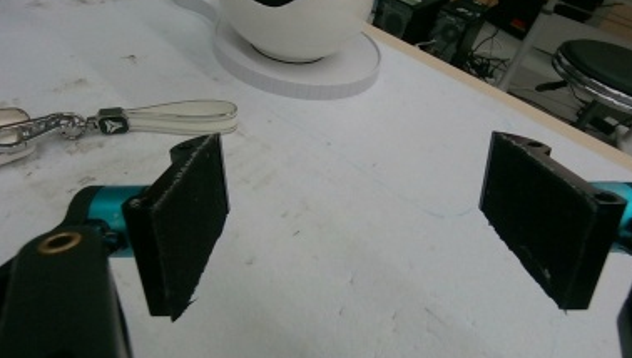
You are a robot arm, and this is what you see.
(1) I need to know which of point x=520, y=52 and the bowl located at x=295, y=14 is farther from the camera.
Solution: point x=520, y=52
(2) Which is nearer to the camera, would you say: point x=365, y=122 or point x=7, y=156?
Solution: point x=7, y=156
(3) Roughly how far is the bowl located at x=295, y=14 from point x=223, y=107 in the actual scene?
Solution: 3.5in
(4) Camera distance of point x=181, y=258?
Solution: 3.3in
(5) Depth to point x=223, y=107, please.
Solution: 10.0in
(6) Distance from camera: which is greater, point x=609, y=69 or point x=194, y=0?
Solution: point x=609, y=69
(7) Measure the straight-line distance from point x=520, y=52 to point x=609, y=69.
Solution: 30.7in
